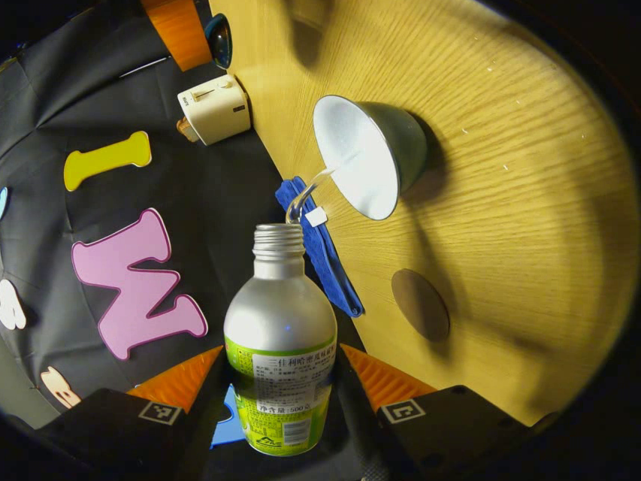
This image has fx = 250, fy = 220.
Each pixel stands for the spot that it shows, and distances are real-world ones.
The vector from the point at (x=131, y=116) to the point at (x=107, y=219) has a length of forty-eight centimetres.
The vector from the point at (x=385, y=388) to the point at (x=131, y=240) has a length of sixty-five centimetres.
The vector from the point at (x=109, y=273) to the point at (x=110, y=190) has a length of twenty-nine centimetres.
The z-distance from the camera to the point at (x=110, y=190) is fifty centimetres.
For the point at (x=131, y=116) versus the point at (x=109, y=273), closer to the camera is the point at (x=109, y=273).
From the viewpoint of this photo, the point at (x=131, y=240) is forty-seven centimetres away.
